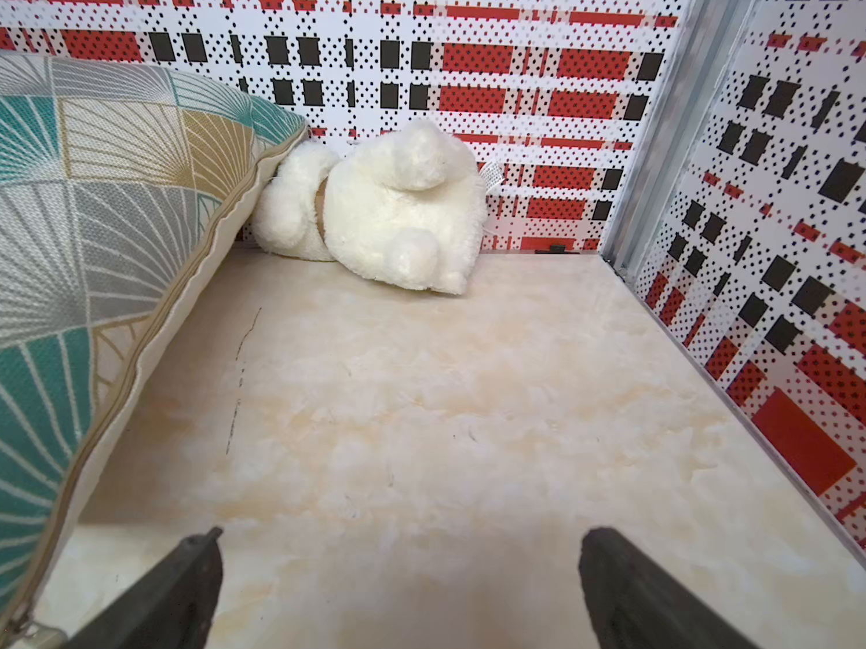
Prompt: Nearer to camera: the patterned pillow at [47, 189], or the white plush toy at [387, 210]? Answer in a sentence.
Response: Depth-wise, of the patterned pillow at [47, 189] and the white plush toy at [387, 210], the nearer is the patterned pillow.

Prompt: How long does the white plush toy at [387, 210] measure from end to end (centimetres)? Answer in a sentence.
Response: In real life, the white plush toy at [387, 210] is about 20.0 centimetres long.

